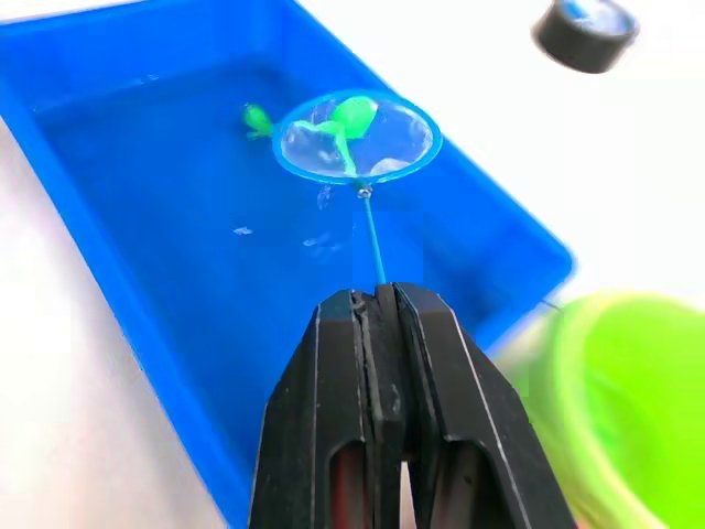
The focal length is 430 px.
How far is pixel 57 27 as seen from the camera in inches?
9.15

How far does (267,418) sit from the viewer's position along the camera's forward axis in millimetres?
62

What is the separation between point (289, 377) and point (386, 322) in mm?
20

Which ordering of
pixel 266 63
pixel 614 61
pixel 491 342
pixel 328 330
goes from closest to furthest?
1. pixel 328 330
2. pixel 491 342
3. pixel 266 63
4. pixel 614 61

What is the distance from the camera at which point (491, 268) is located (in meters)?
0.239

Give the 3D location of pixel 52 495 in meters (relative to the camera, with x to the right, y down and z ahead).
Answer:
(-0.124, 0.096, 0.176)

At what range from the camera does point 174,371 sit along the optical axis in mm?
154

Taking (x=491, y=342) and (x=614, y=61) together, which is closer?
(x=491, y=342)

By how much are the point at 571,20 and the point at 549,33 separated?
0.87 inches

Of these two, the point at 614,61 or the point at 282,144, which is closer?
the point at 282,144

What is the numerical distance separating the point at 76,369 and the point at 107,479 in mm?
54

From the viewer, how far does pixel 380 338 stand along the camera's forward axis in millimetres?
71

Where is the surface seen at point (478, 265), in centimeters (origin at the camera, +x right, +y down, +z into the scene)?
(7.1, 0.2, 24.4)

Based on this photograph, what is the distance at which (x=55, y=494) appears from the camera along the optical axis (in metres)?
0.176

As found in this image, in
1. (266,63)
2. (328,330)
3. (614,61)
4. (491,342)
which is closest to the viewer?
(328,330)

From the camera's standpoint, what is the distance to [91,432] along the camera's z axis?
0.189m

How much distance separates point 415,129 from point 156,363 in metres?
0.147

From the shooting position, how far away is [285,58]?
0.305 m

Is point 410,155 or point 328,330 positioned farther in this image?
point 410,155

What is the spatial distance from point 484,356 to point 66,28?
283 mm

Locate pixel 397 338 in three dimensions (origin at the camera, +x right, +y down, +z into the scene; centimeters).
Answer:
(0.8, 1.3, 7.4)

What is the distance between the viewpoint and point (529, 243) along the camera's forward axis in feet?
0.717

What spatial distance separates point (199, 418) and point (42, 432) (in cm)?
9.6
